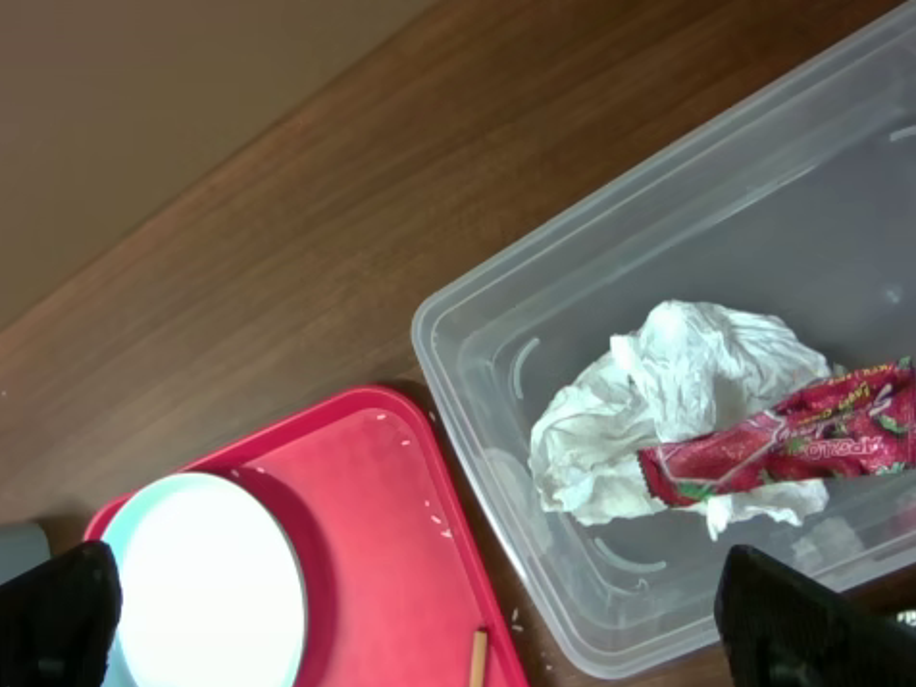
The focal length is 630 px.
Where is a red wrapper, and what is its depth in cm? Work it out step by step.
Position in the image: (839, 432)
Edge pixels: (647, 481), (915, 411)
Apparent size = √((915 − 647)² + (481 − 411)²) = 277 px
Real size ≈ 13.2 cm
Depth = focal length × real size / apparent size = 630 × 13.2 / 277 = 30.0 cm
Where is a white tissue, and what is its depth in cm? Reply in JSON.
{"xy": [712, 362], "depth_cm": 31.8}
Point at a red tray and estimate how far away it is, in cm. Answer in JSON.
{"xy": [339, 468], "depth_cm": 41.8}
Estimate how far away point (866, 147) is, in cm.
33.9
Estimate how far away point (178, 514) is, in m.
0.46
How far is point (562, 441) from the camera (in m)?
0.34
